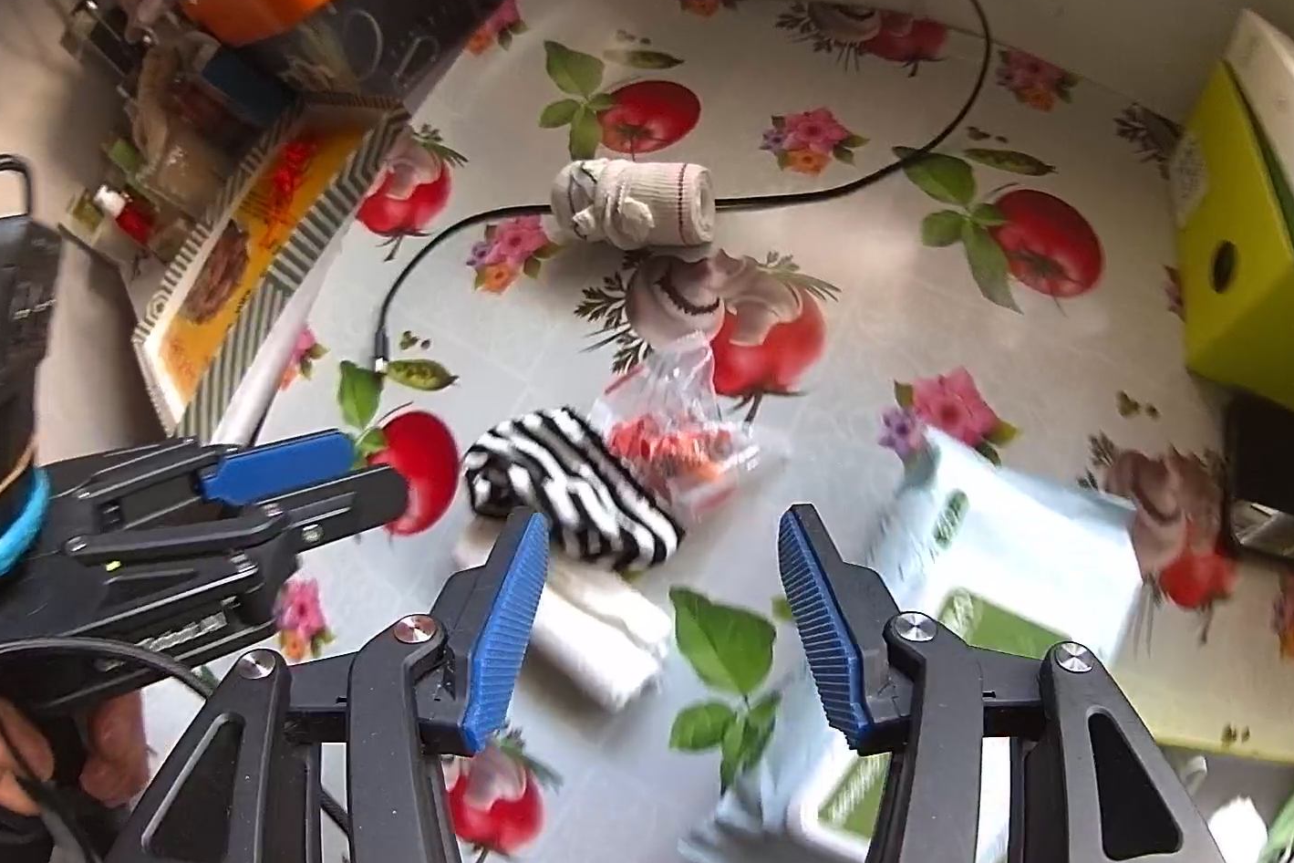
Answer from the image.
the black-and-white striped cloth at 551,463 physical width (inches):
1.7
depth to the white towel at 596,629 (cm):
19.8
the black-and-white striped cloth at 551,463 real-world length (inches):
3.4
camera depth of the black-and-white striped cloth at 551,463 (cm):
21.0
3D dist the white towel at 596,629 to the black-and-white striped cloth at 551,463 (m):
0.066
